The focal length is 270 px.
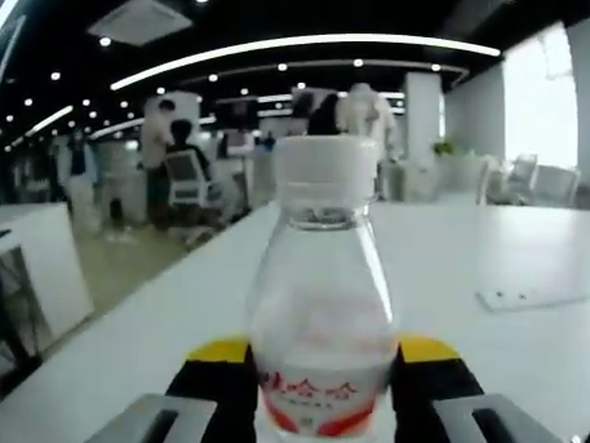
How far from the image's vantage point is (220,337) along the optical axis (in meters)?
0.24

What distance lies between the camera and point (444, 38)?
3.08 metres

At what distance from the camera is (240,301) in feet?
1.02

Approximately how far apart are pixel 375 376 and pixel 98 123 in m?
5.53

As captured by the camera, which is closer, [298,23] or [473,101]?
[298,23]

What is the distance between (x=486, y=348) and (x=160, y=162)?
3.13 meters

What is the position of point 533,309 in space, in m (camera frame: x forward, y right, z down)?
(0.216, 0.276, 0.105)

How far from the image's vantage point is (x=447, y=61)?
3963 mm

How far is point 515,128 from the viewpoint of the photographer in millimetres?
2814

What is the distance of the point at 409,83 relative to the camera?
4.48 metres

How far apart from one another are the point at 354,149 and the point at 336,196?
0.01 metres

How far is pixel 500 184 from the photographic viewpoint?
2.29 meters

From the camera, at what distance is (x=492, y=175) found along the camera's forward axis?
2382 millimetres

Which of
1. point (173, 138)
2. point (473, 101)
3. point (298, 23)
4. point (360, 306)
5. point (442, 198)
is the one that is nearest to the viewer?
point (360, 306)

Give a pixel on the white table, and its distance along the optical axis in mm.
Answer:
(518,253), 368 mm

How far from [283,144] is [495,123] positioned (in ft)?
15.97

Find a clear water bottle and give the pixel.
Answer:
[322,317]

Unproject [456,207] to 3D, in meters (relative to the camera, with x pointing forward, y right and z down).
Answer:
(0.744, 0.499, -0.044)
